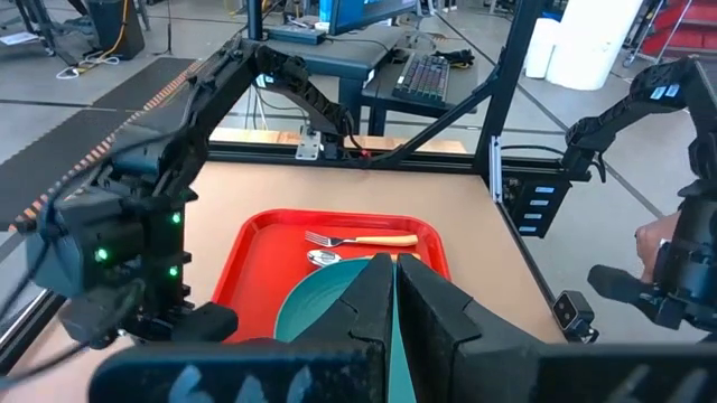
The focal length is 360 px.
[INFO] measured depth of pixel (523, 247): 67.5 centimetres
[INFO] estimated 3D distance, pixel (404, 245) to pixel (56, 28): 598.2 centimetres
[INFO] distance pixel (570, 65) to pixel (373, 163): 385.7 centimetres
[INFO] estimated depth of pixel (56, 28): 453.6 centimetres
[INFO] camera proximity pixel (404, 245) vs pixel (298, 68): pixel (298, 68)
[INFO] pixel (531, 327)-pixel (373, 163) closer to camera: pixel (531, 327)
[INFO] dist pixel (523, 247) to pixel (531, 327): 17.8 centimetres
